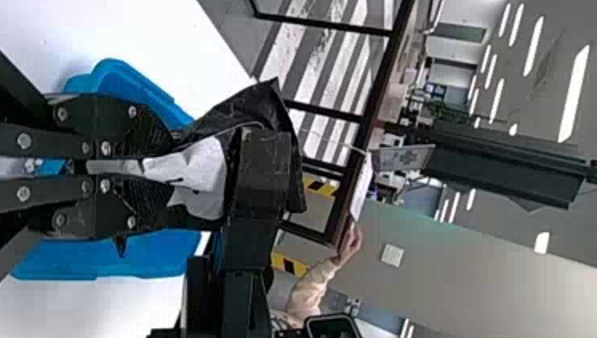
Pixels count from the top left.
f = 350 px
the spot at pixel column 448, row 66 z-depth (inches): 368.0
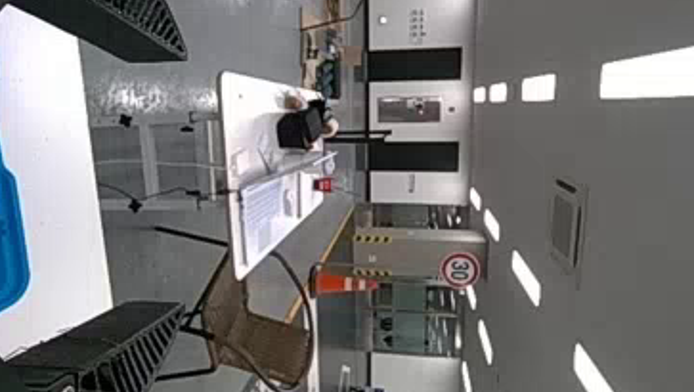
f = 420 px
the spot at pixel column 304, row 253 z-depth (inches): 199.3
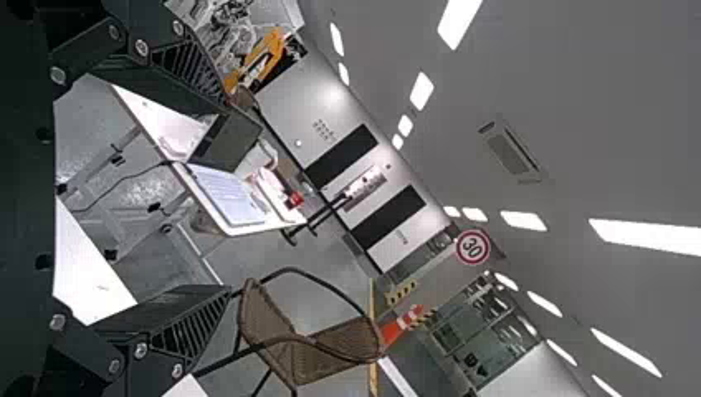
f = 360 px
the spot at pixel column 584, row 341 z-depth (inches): 258.6
